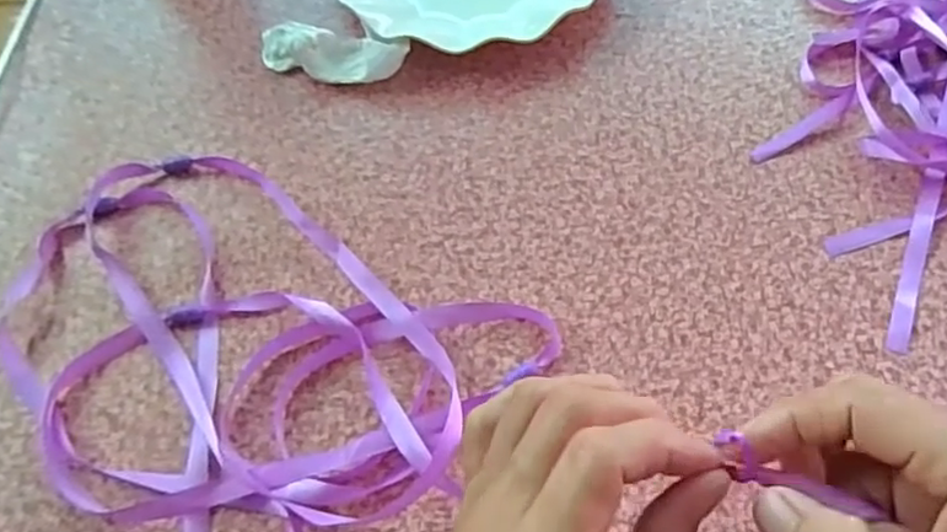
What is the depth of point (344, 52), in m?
0.443
